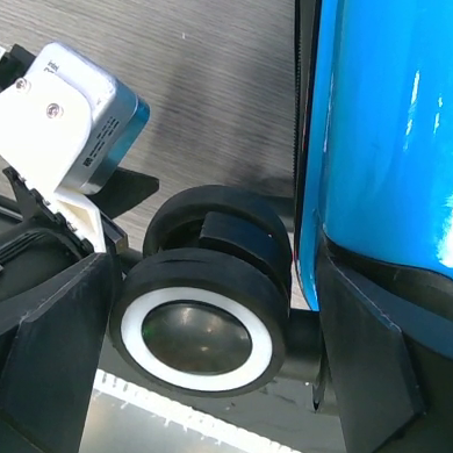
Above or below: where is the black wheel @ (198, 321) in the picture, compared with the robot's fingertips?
below
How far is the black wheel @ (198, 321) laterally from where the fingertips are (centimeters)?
left: 0.4 centimeters
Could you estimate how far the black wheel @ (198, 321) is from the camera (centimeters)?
13.5 centimeters
